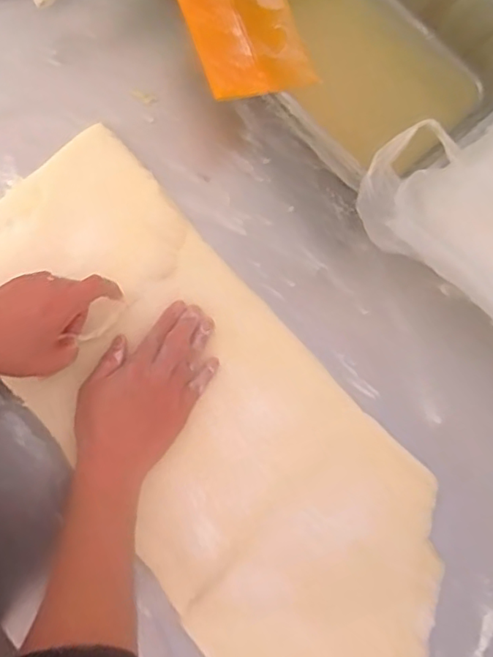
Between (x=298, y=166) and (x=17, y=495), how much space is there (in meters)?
0.475

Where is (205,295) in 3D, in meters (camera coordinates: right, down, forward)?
(-0.046, -0.039, 0.640)

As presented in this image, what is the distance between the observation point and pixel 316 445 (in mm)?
630

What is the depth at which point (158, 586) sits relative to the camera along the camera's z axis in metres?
0.626

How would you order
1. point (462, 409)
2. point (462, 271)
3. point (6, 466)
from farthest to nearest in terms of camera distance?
point (462, 409), point (6, 466), point (462, 271)

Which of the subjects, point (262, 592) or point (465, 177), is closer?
point (465, 177)

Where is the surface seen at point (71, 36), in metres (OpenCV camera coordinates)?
(-0.218, -0.365, 0.665)

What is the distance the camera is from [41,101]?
64.9cm

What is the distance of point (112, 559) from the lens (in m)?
0.502

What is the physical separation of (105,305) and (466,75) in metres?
0.513

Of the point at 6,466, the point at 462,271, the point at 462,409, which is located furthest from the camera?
the point at 462,409

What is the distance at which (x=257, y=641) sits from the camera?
618 millimetres

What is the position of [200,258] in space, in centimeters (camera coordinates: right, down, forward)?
(-5.2, -7.9, 63.6)

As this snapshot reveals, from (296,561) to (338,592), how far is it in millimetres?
47

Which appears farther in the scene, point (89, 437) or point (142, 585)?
point (142, 585)

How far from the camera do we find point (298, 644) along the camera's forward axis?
0.621 meters

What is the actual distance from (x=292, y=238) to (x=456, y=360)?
0.225 meters

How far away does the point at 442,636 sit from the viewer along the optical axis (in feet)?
2.145

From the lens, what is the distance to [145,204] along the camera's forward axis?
2.048ft

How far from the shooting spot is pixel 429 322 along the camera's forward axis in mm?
687

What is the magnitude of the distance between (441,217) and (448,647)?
42.3cm

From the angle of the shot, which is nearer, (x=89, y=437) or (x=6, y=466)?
(x=89, y=437)

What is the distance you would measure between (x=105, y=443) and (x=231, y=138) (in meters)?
0.371
